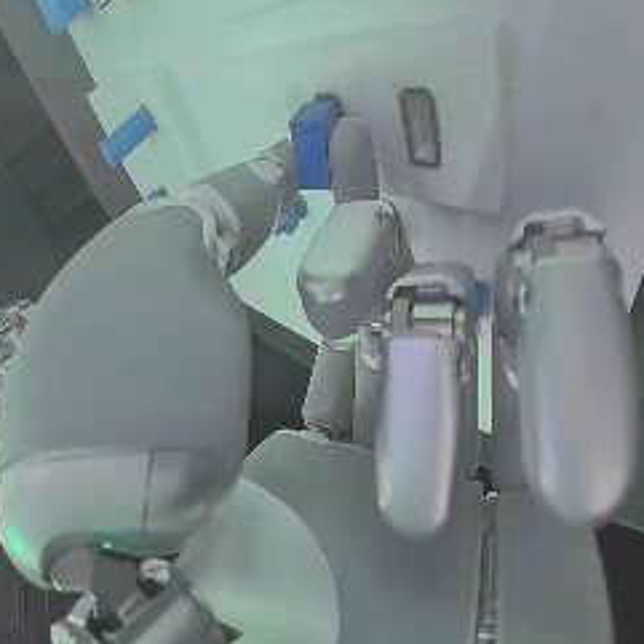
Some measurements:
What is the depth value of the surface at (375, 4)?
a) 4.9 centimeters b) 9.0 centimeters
b

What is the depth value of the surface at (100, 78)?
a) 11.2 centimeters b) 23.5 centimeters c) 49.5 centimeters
b

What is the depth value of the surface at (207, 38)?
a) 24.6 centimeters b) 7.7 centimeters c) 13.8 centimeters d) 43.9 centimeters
c

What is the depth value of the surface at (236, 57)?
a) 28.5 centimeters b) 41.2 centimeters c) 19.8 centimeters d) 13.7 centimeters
d

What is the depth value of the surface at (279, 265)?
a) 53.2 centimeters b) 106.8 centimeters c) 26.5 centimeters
c

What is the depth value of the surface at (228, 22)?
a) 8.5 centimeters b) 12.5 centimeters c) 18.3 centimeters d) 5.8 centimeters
b

